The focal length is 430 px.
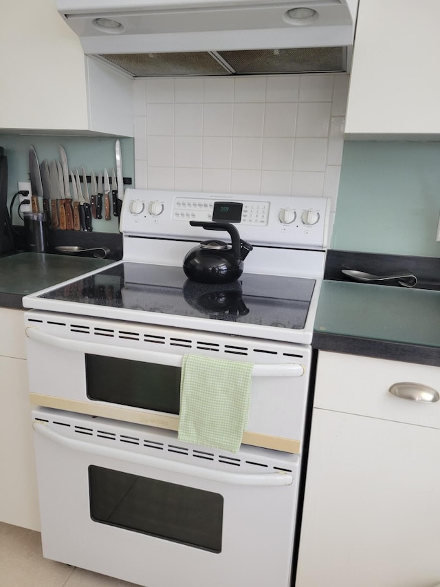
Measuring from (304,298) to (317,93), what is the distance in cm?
72

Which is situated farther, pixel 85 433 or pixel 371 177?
pixel 371 177

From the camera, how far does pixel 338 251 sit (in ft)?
5.01

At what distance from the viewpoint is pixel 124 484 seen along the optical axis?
1.24 meters

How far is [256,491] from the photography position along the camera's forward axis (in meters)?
1.10

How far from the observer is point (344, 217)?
1.53 meters

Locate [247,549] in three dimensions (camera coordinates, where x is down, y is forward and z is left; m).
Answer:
(0.68, 1.15, -0.07)

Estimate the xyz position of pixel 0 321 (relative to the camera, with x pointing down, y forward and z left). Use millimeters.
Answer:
(83, 1284, 650)

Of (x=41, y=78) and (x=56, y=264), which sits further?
(x=56, y=264)

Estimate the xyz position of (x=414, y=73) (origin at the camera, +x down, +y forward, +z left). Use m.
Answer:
(-0.56, 1.11, -0.50)

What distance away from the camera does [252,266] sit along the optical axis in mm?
1540

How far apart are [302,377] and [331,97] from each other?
0.98 m

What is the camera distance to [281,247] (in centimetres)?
150

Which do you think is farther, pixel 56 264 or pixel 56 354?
pixel 56 264

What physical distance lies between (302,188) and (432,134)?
47 centimetres

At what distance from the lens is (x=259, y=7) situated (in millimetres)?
1033

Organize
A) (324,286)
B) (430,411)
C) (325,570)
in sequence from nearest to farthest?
(430,411) < (325,570) < (324,286)

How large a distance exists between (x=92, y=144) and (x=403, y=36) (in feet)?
3.76

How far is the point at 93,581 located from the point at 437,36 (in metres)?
1.85

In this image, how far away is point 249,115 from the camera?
5.07 ft

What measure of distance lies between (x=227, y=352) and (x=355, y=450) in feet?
1.34

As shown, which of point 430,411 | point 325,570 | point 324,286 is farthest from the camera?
point 324,286

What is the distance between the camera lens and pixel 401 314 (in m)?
1.18
